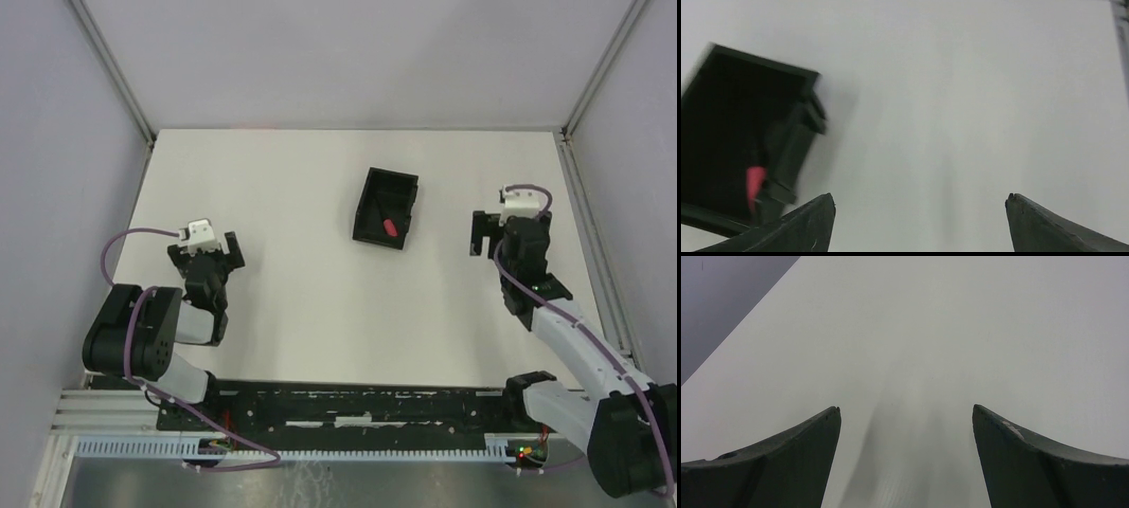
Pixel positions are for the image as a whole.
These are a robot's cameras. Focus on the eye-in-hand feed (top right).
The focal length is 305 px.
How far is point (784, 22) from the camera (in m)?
0.43
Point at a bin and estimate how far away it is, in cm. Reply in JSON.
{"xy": [683, 144], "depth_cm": 29.4}
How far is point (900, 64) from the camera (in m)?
0.41
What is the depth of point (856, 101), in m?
0.39
